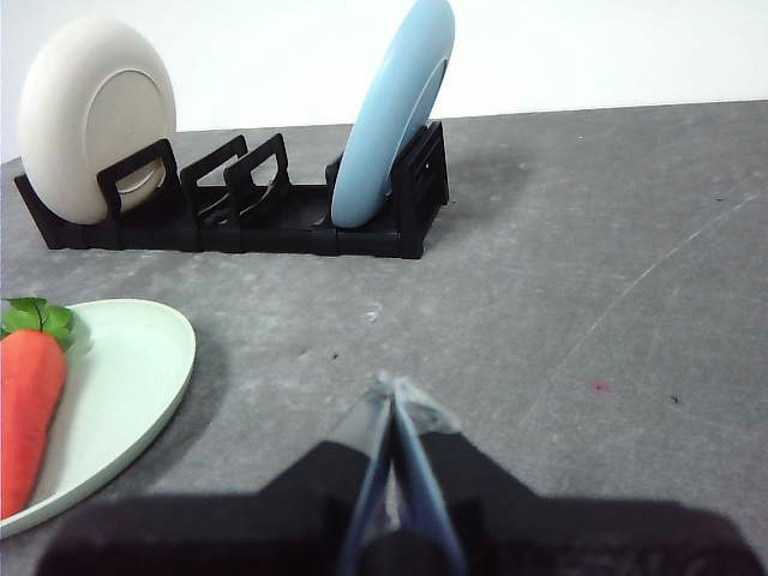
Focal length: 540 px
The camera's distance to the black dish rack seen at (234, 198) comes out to 47.0 cm.
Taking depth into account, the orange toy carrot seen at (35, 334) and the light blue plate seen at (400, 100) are 28.1 cm apart.
